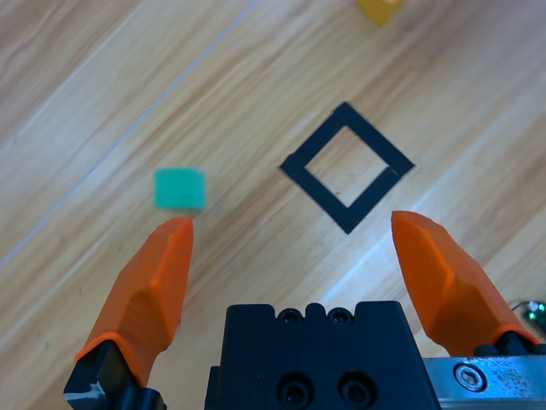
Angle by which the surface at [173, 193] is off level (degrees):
1 deg
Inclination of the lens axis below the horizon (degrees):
83 deg
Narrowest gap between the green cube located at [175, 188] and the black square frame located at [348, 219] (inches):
3 inches
